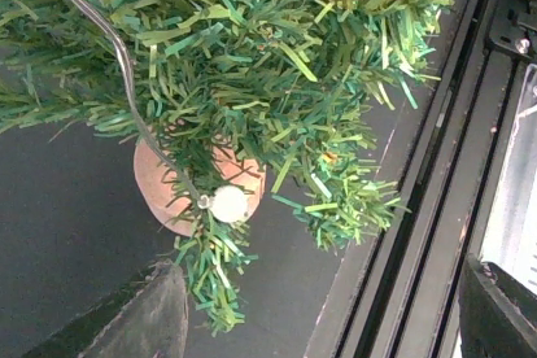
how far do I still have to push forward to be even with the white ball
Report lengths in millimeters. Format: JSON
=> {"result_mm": 87}
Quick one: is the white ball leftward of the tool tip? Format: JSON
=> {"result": true}
